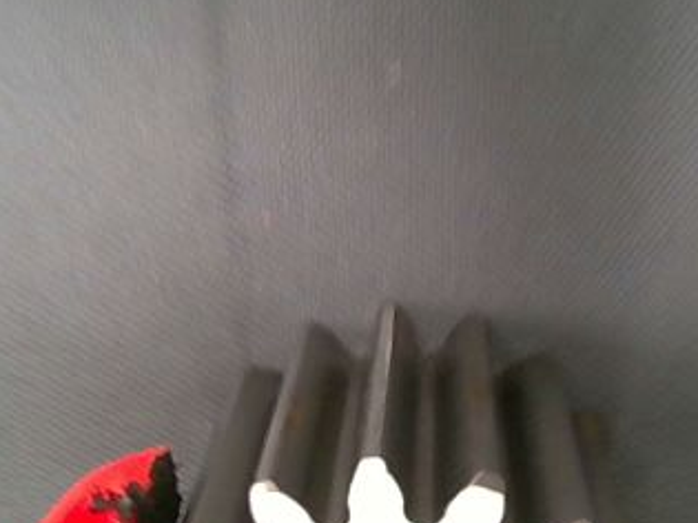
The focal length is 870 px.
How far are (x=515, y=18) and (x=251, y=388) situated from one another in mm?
51

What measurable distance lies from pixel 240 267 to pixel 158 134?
0.018 meters

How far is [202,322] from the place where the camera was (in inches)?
4.13

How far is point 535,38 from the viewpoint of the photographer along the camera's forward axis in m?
0.087

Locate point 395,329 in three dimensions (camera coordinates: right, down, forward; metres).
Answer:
(0.005, 0.008, 0.098)

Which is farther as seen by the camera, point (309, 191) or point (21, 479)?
point (21, 479)

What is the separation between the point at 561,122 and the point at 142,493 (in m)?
0.057

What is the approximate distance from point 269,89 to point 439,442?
40mm

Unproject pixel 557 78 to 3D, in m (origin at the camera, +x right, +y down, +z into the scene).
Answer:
(0.021, -0.019, 0.088)

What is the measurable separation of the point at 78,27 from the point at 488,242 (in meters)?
0.049

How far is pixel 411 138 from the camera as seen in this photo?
0.093m

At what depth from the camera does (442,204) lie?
9.5cm

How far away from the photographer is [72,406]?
11.2cm

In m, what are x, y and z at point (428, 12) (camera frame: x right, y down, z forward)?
(0.008, -0.025, 0.087)

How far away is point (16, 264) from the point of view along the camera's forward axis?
0.104 m

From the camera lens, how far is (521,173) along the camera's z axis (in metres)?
0.093

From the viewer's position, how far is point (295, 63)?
0.090 meters

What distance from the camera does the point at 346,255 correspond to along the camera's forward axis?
9.9 centimetres

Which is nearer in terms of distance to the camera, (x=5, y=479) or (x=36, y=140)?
(x=36, y=140)

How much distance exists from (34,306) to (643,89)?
74 millimetres
